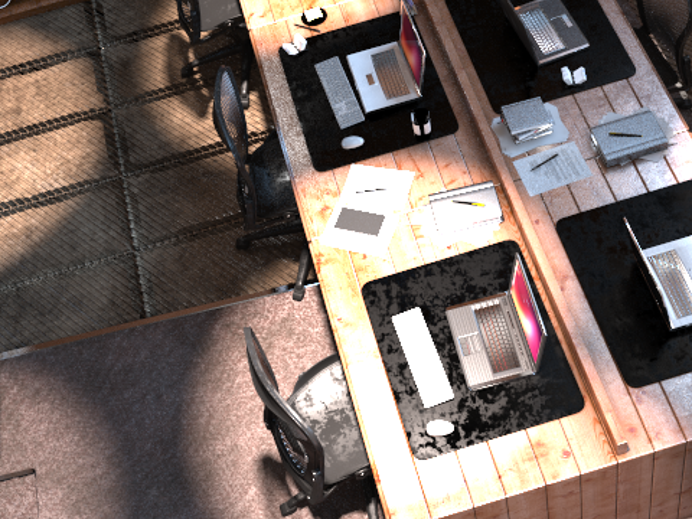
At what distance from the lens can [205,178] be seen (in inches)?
268

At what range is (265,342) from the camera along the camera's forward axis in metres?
6.15

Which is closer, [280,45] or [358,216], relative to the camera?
[358,216]

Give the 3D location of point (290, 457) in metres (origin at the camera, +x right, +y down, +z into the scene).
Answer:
(-0.23, 0.81, 5.30)

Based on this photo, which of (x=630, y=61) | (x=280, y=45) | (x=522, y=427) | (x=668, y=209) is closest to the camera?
(x=522, y=427)

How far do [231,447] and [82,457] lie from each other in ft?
2.27

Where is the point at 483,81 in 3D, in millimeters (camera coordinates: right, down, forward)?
(639, -826, 5885)

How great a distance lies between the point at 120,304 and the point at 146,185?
75cm

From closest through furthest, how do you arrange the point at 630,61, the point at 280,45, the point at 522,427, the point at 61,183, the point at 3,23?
the point at 522,427 < the point at 630,61 < the point at 280,45 < the point at 61,183 < the point at 3,23

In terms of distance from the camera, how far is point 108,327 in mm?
6324

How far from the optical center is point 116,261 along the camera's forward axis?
6.57m

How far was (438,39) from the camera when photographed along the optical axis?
238 inches

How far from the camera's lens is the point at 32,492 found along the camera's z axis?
587 cm

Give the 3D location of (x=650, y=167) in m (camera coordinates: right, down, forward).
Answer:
(1.31, -0.39, 5.47)

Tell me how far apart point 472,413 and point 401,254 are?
0.81m

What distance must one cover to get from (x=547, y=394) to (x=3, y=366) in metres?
2.79

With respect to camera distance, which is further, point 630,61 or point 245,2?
point 245,2

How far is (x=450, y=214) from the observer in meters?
5.43

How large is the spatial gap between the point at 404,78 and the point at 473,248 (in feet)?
3.27

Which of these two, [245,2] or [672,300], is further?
[245,2]

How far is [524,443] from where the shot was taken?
4844mm

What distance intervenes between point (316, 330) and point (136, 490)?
1.10m

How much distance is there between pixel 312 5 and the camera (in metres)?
6.35
